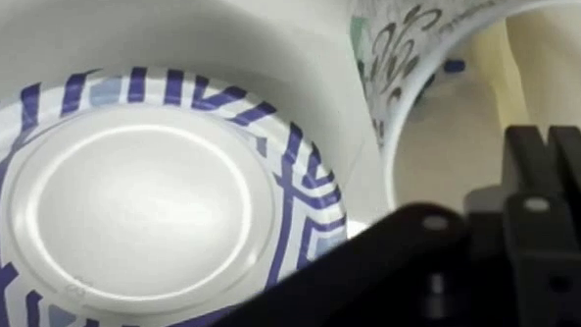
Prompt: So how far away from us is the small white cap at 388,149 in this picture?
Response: I'd need a view that shows the small white cap, and this one doesn't.

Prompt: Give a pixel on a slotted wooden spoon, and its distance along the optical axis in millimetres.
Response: I can't find the slotted wooden spoon in this picture.

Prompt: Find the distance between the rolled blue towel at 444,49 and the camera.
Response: There isn't a rolled blue towel in this view.

